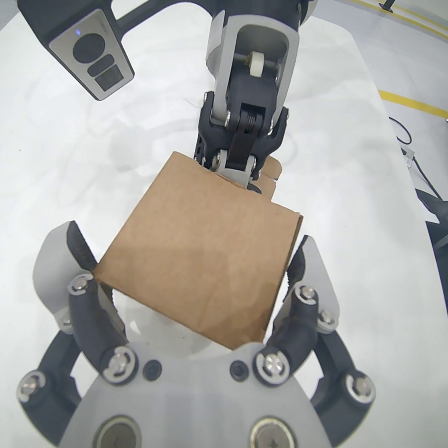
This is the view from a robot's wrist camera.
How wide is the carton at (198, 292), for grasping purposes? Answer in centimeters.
Around 7.9 cm across.
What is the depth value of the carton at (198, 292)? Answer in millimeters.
Around 89 mm.
